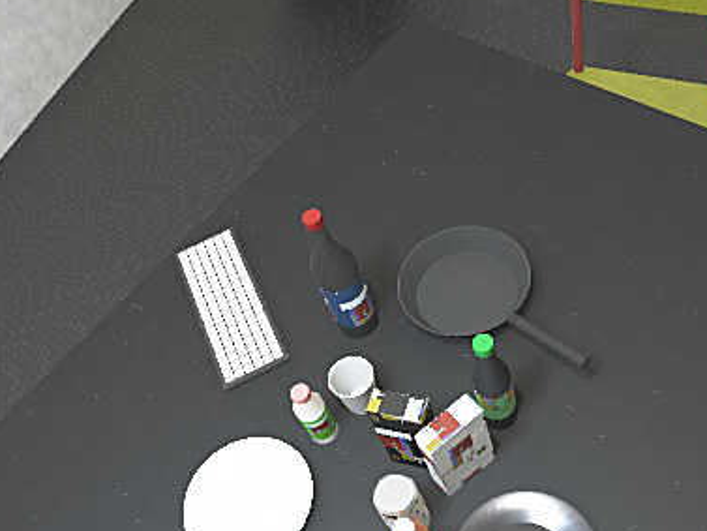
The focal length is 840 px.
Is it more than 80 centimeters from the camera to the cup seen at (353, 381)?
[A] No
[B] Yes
B
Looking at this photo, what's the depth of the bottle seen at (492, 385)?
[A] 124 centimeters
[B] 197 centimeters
A
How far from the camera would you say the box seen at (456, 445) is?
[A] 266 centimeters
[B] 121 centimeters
B
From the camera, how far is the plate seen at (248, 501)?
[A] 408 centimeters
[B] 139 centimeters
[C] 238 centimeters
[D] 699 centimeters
B
